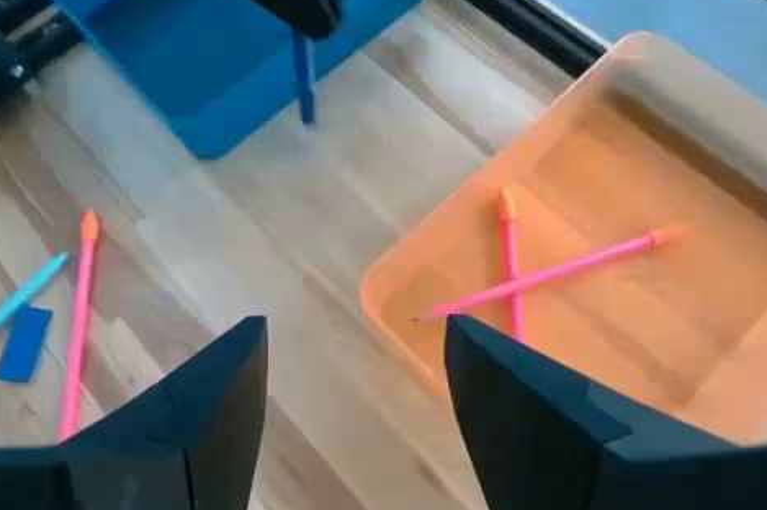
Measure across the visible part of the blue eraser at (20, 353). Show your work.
Actual span ≈ 5.1 cm
Edge pixels: (12, 381), (35, 307)
Span in pixels = √((35 − 12)² + (381 − 307)²) = 77 px
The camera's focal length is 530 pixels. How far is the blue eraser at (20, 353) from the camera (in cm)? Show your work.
Distance from the camera = focal length × actual span / span in pixels = 530 × 5.1 / 77 = 35.1 cm
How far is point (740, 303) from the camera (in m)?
0.331
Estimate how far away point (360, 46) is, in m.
0.423
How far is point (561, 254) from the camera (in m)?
0.353
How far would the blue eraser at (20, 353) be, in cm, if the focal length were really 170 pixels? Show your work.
Distance from the camera = focal length × actual span / span in pixels = 170 × 5.1 / 77 = 11.3 cm
